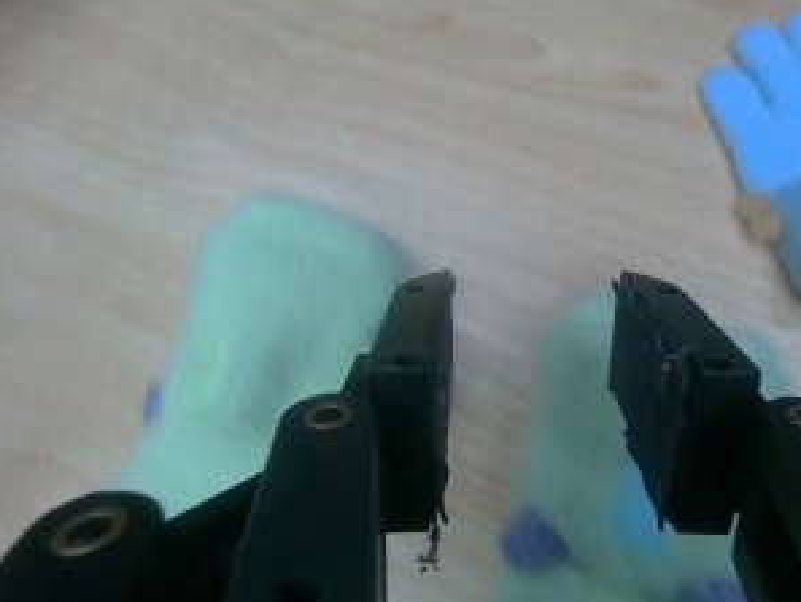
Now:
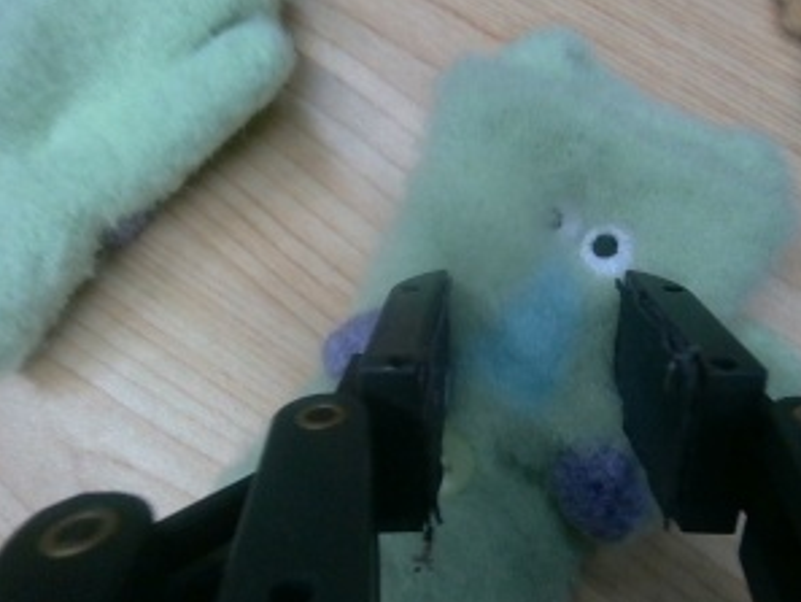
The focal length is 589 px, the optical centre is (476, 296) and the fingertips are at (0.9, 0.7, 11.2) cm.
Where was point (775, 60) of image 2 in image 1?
[750, 262]
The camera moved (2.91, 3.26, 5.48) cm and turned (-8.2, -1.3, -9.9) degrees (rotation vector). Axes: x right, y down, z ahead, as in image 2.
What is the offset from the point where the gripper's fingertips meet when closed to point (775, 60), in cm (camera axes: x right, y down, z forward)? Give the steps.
In image 1: (750, 262)
Lens distortion: small
Without the rotation = (750, 262) rotated by (8.2, 1.3, 9.9) degrees = (779, 226)
Parallax in y = 226 − 60 = 166 px
Pixels from centre = 226 − 296 = -70 px
Depth = (focal length × move down − pixels from centre × move ahead) ÷ parallax = (589 × 3.26 − (-70) × 5.48) ÷ 166 = (1920.14 − (-383.6)) ÷ 166 = 2303.74 ÷ 166 = 13.9 cm
Right of the camera = (x − centre x) × depth ÷ focal length = (775 − 476) × 13.9 ÷ 589 = 7.1 cm
Down from the camera = (y − centre y) × depth ÷ focal length = (60 − 296) × 13.9 ÷ 589 = -5.6 cm
Offset = (right, down, depth) − fingertips = (7.1, -5.6, 13.9) − (0.9, 0.7, 11.2) = (6.2, -6.3, 2.7) cm
Would the fingertips close on that exact spot? no
